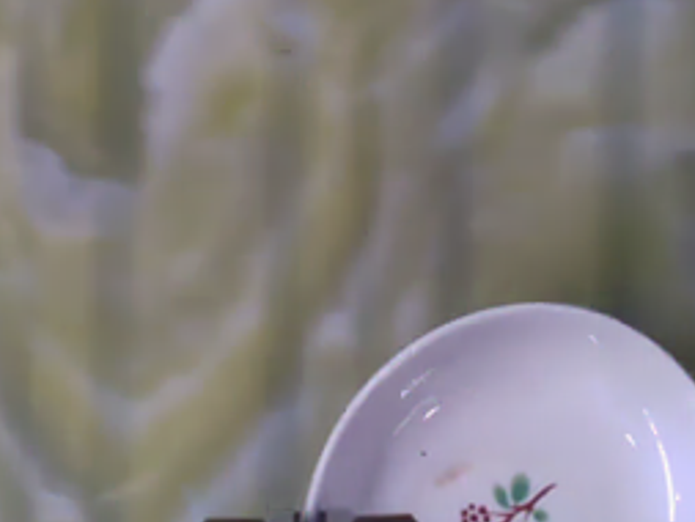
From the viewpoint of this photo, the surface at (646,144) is 11.6 inches away.
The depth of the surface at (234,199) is 11.4 inches.
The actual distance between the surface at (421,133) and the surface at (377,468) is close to 3.1 inches.
